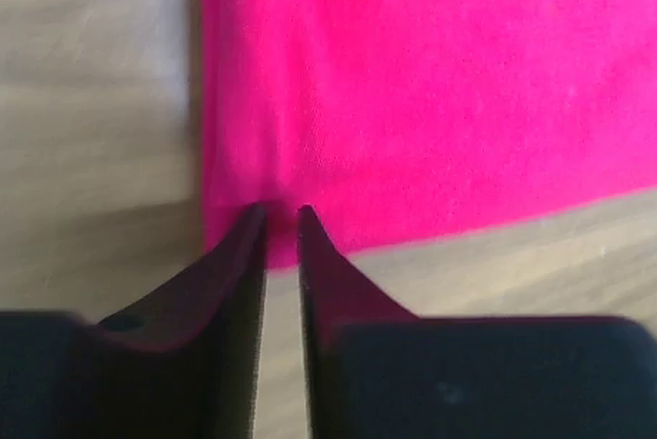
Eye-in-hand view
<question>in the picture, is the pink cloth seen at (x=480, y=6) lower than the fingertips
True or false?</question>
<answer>False.</answer>
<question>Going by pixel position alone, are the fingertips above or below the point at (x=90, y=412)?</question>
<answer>Above.</answer>
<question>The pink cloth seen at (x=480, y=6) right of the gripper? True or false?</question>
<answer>True.</answer>
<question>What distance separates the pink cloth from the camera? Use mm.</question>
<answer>170 millimetres.</answer>
